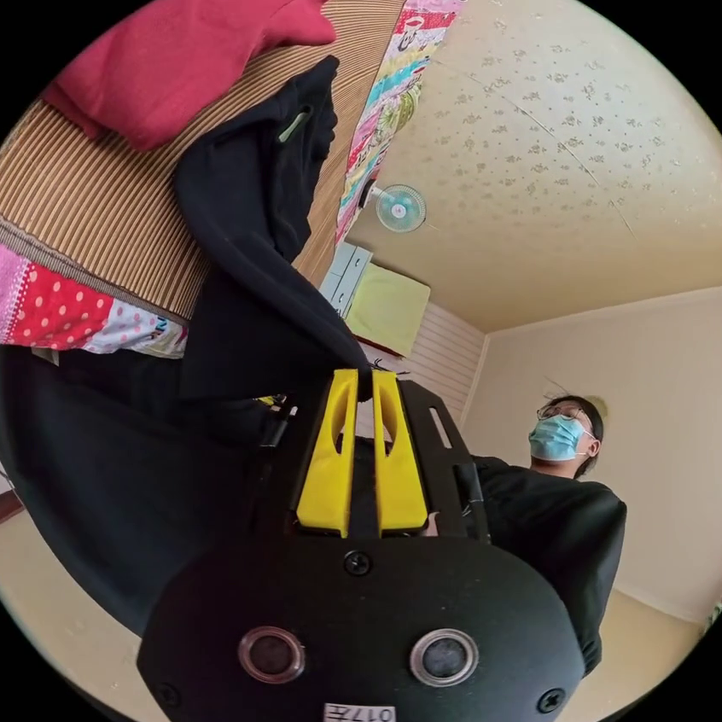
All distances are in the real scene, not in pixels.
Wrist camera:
What is the distance between pixel <352, 264> and pixel <408, 372>, measured point to point? Answer in a sentence.
Answer:
Between pixel <352, 264> and pixel <408, 372>, the distance is 1.35 meters.
What is the distance between pixel <515, 418> and pixel <445, 215>, measured point to point? Answer in a sentence.
Answer:
Between pixel <515, 418> and pixel <445, 215>, the distance is 2.12 meters.
What is the distance between pixel <410, 505> and pixel <310, 521>, measured point to point? Answer in a sentence.
Answer:
Between pixel <410, 505> and pixel <310, 521>, the distance is 0.03 meters.
Pixel <310, 521> and pixel <445, 215>: which is further from the camera? Answer in a sentence.
Answer:
In this photo, of pixel <310, 521> and pixel <445, 215>, the more distant one is pixel <445, 215>.
Need the closer of pixel <448, 582> and pixel <352, 264> to the camera. Answer in a sentence.
Answer:
Between pixel <448, 582> and pixel <352, 264>, the one that comes first in depth is pixel <448, 582>.
